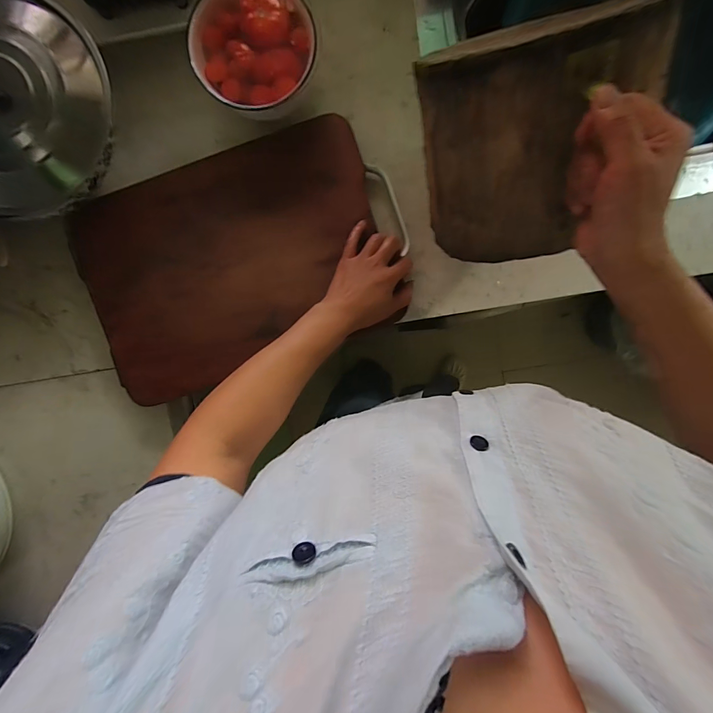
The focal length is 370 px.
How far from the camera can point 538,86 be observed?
257mm

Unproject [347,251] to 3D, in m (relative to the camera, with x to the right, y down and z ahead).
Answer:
(-0.011, -0.130, 0.455)

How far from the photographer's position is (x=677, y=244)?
0.498 meters

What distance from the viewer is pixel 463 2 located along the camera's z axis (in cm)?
49.1

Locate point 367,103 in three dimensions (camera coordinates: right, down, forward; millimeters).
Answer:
(15, -336, 489)

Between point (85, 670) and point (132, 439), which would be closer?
point (85, 670)

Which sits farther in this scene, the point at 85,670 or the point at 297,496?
the point at 297,496

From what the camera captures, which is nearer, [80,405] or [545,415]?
[545,415]

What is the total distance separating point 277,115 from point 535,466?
511 millimetres

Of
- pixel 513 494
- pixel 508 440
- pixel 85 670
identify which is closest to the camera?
pixel 85 670

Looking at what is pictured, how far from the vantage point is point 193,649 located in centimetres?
14.3

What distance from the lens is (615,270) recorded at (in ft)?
0.881

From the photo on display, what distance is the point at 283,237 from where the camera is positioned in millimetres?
476

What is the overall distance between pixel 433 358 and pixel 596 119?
42.17 inches

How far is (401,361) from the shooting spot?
1284 mm

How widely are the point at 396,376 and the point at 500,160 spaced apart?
1027mm

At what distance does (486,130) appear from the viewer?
284 millimetres

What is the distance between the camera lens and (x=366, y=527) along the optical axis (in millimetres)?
174

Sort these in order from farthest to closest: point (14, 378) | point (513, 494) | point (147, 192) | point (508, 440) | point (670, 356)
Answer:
1. point (14, 378)
2. point (147, 192)
3. point (670, 356)
4. point (508, 440)
5. point (513, 494)

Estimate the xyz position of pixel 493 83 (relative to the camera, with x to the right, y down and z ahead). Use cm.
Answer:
(9.8, -19.4, 26.2)

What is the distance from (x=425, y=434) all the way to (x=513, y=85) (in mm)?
251

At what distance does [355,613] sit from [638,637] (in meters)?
0.102

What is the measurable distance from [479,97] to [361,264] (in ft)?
0.672
